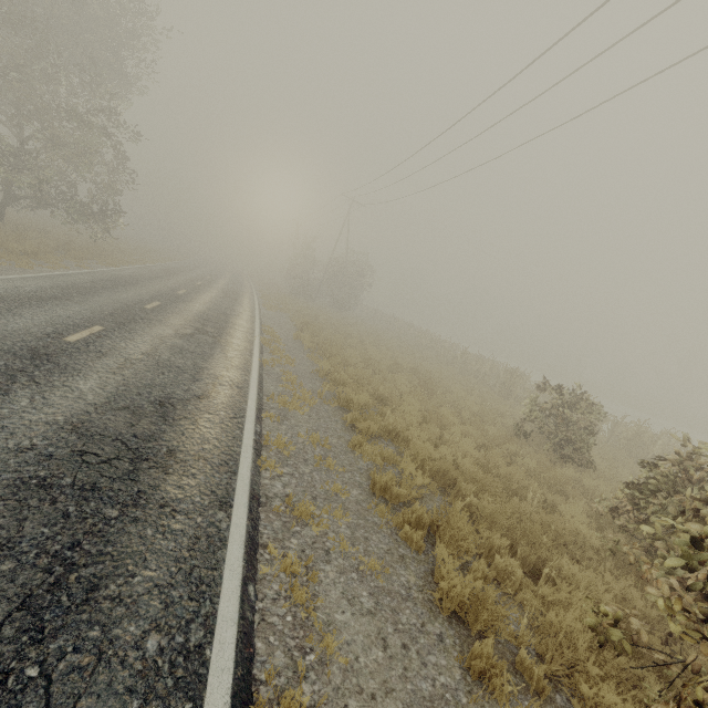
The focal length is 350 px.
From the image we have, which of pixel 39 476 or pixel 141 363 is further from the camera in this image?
pixel 141 363

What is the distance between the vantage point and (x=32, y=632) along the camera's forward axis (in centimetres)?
230

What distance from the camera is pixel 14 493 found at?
10.6 feet

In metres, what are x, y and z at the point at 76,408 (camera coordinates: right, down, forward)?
(-3.76, 0.74, 4.80)

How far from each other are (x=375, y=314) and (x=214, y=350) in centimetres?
3199

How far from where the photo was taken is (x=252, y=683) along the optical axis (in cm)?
257

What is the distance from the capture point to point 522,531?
5543 mm

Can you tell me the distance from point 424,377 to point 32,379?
42.0ft

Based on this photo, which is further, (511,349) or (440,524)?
(511,349)

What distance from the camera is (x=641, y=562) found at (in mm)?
5223

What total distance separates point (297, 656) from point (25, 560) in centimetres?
223

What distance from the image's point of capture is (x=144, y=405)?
217 inches

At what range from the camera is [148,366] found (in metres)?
7.00

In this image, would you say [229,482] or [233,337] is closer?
[229,482]

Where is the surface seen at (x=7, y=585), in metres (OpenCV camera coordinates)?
(-2.45, 1.64, 2.50)

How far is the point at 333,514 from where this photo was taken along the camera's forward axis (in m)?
4.80

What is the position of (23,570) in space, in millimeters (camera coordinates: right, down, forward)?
(-2456, 1608, 2633)

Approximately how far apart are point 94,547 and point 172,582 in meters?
0.73

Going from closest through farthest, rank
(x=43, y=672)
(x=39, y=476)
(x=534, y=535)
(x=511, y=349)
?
(x=43, y=672)
(x=39, y=476)
(x=534, y=535)
(x=511, y=349)

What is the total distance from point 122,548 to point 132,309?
954 cm

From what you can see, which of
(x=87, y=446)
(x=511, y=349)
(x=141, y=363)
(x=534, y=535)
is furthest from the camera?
(x=511, y=349)
